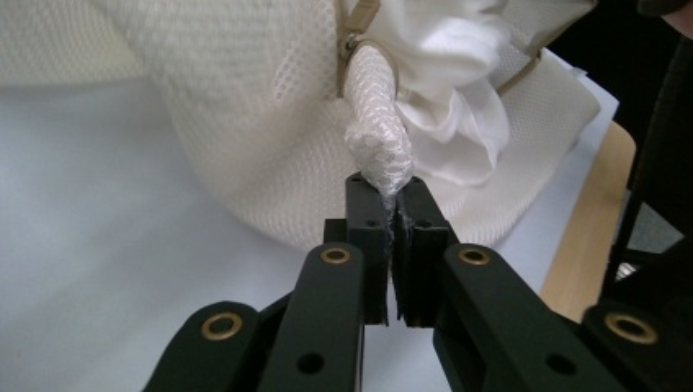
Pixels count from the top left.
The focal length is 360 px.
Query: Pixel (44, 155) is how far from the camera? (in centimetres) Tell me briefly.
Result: The picture puts pixel (44, 155) at a depth of 17.8 centimeters.
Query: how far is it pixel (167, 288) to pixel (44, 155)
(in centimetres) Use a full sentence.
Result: The direct distance between pixel (167, 288) and pixel (44, 155) works out to 9.5 centimeters.
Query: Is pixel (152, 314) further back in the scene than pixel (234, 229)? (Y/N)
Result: N
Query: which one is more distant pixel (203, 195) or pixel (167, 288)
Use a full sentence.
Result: Given pixel (203, 195) and pixel (167, 288), the farther one from the lens is pixel (203, 195).
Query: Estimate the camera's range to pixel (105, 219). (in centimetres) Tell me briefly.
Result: The distance from the camera to pixel (105, 219) is 17.3 centimeters.
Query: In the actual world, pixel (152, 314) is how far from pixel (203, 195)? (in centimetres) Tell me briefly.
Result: Straight-line distance, pixel (152, 314) to pixel (203, 195): 6.5 centimeters.
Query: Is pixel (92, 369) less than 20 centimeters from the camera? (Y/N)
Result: Y
